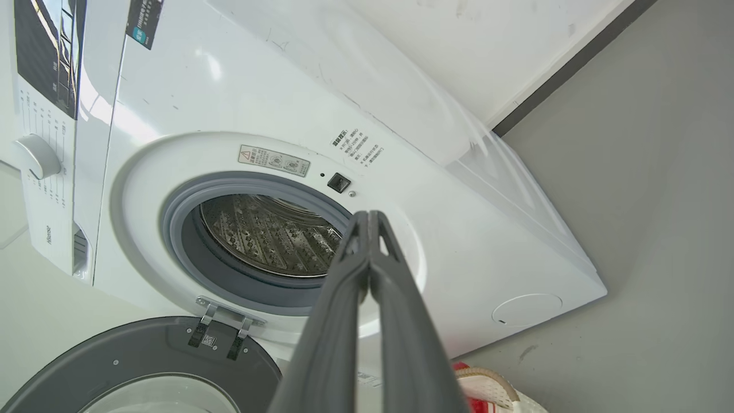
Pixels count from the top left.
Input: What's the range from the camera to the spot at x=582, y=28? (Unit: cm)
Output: 69.1 cm
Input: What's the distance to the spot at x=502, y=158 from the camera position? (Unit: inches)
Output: 24.1 in
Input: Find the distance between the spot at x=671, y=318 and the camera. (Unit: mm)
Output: 376 mm
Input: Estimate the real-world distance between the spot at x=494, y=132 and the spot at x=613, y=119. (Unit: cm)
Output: 28.3 cm
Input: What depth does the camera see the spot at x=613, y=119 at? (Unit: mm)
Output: 607 mm
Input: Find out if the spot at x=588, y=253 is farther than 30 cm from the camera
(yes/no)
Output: yes
